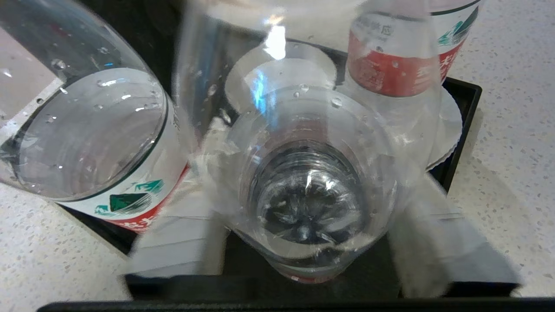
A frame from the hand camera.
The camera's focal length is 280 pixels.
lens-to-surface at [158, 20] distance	214 mm
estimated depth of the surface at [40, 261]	215 mm
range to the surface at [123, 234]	215 mm
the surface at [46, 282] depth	207 mm
